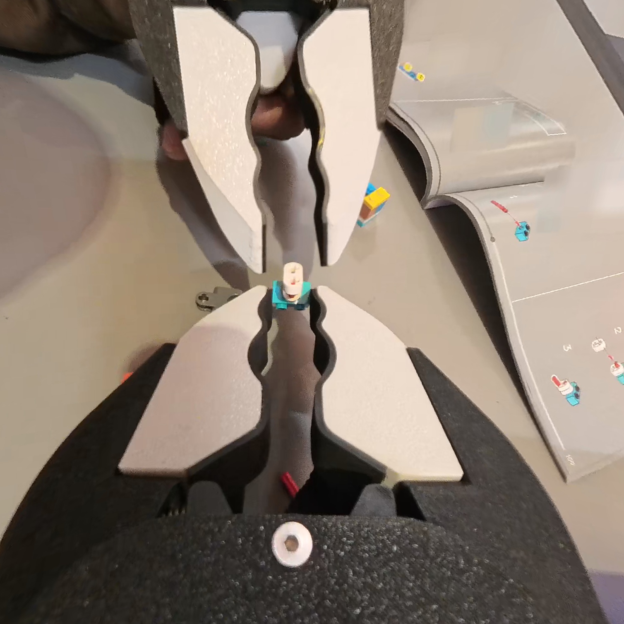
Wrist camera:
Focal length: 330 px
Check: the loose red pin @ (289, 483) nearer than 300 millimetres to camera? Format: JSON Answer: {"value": true}
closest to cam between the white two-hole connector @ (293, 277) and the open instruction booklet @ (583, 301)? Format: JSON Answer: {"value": "white two-hole connector"}
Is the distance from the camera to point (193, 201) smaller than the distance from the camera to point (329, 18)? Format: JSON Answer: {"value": false}
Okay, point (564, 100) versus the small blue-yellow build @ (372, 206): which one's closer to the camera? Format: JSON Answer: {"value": "small blue-yellow build @ (372, 206)"}
